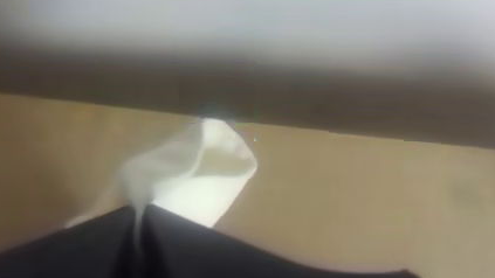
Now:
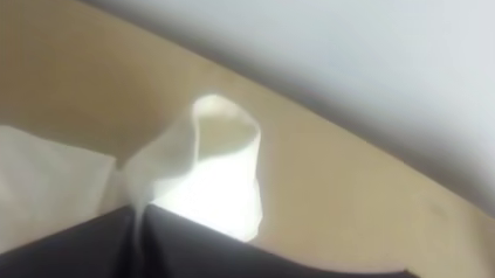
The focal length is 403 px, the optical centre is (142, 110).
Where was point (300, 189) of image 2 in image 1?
hidden
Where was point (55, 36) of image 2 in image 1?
out of view
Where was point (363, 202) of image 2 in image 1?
[347, 242]
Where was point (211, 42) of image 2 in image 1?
[99, 50]
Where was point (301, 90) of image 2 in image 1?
[231, 62]
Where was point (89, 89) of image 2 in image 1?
out of view
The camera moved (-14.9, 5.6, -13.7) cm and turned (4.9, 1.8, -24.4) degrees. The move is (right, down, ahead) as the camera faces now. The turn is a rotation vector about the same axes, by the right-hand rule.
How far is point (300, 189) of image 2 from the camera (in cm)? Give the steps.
Same point in image 1: hidden, so can't triangulate
Estimated depth ≈ 36.6 cm
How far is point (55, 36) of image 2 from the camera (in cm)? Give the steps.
Same point in image 1: out of view, so can't triangulate
Estimated depth ≈ 50.1 cm
